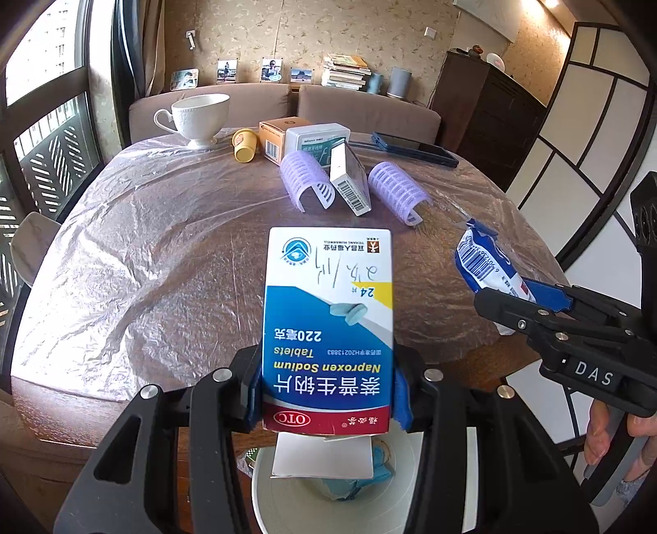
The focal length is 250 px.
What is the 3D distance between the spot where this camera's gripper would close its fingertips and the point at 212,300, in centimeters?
8.5

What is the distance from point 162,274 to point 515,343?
1.010 feet

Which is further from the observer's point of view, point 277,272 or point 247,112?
point 247,112

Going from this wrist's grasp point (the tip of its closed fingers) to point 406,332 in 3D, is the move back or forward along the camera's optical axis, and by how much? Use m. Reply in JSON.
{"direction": "forward", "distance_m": 0.040}

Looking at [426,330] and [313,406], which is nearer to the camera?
[313,406]

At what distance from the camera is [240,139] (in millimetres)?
274

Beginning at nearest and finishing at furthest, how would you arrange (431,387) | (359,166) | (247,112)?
(431,387) → (359,166) → (247,112)

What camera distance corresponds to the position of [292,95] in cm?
114.3

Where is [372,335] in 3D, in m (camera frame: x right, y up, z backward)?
(0.015, -0.022, -0.079)

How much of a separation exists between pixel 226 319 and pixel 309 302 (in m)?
0.097

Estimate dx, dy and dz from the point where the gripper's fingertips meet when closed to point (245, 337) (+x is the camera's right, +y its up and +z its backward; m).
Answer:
(-0.051, -0.009, -0.019)

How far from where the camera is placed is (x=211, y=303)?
0.159 meters

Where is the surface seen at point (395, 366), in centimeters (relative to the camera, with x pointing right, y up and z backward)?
(2.4, -3.4, -8.1)

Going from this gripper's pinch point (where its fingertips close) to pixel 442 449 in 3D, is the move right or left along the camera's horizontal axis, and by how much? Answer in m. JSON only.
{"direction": "right", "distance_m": 0.028}

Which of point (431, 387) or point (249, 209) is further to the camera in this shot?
point (249, 209)

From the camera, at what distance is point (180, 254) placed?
0.588 ft

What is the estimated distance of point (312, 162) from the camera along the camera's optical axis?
0.237 meters

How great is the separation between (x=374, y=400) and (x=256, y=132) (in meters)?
0.328

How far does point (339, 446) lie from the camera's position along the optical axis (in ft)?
0.322

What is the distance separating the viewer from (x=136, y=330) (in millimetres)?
133

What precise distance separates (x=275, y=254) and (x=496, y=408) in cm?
8.8

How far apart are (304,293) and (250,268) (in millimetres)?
115

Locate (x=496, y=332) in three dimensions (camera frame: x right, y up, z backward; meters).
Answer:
(0.150, -0.056, -0.181)

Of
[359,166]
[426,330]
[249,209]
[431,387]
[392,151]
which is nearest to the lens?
[431,387]

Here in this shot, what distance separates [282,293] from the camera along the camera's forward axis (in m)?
0.082

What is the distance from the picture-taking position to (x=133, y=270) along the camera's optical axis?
0.161 metres

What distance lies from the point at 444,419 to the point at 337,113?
1486 millimetres
